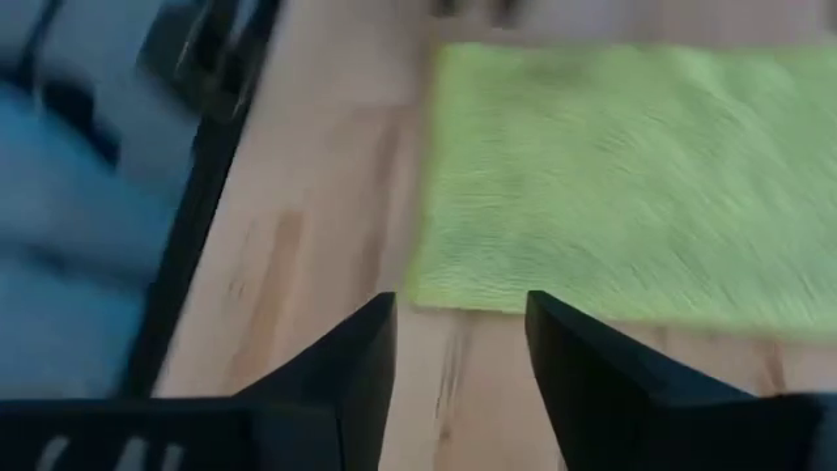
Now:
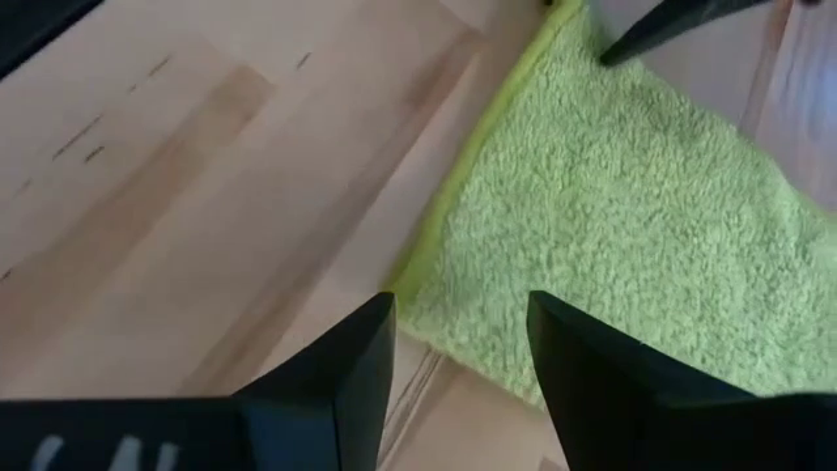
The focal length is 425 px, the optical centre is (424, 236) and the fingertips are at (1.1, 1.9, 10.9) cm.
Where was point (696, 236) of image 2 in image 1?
[621, 140]
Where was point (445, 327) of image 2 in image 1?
[459, 291]
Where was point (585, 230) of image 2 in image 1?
[526, 186]
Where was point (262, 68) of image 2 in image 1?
[291, 206]
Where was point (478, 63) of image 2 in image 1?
[406, 125]
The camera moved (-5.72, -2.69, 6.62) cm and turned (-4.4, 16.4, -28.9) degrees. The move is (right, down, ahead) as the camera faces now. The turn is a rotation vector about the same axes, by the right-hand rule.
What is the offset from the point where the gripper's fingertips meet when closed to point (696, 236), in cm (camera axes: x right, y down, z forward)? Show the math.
In image 1: (621, 140)
Lens distortion: small
Without the rotation = (621, 140) rotated by (4.4, -16.4, 28.9) degrees = (520, 188)
Disparity in x = 520 - 696 = -176 px
Pixels from centre = 520 - 424 = 96 px
Depth = (focal length * move right - pixels from centre * move ahead) / disparity = (425 * (-5.72) - 96 * 6.62) / (-176) = (-2431 - 635.52) / (-176) = -3066.52 / (-176) = 17.4 cm
Right of the camera ~ 11.3 cm
Down from the camera ~ 0.0 cm
From the fingertips = (right, down, depth) - fingertips = (11.3, 0.0, 17.4) - (1.1, 1.9, 10.9) = (10.2, -1.9, 6.5) cm
Is that point where the fingertips would close? no
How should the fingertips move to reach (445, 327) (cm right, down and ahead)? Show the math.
In image 1: (459, 291)
Lens distortion: small
Without the rotation = (459, 291) rotated by (4.4, -16.4, 28.9) degrees = (318, 240)
Disparity in x = 318 - 445 = -127 px
Pixels from centre = 318 - 424 = -106 px
Depth = (focal length * move right - pixels from centre * move ahead) / disparity = (425 * (-5.72) - (-106) * 6.62) / (-127) = (-2431 - (-701.72)) / (-127) = -1729.28 / (-127) = 13.6 cm
Right of the camera = (x - centre x) * depth / focal length = (445 - 424) * 13.6 / 425 = 0.7 cm
Down from the camera = (y - centre y) * depth / focal length = (327 - 236) * 13.6 / 425 = 2.9 cm
From the fingertips = (right, down, depth) - fingertips = (0.7, 2.9, 13.6) - (1.1, 1.9, 10.9) = (-0.4, 1.0, 2.7) cm
Is that point where the fingertips would close? no
